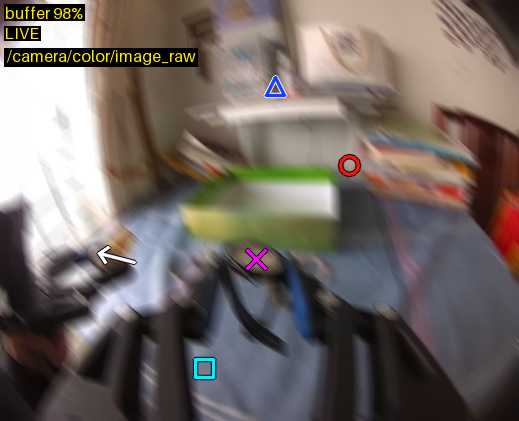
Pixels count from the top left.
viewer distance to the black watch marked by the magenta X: 114 mm.
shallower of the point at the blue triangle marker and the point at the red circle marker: The point at the blue triangle marker.
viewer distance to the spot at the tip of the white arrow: 155 mm.
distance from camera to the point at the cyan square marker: 169 mm.
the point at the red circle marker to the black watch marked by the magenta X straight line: 617 mm.
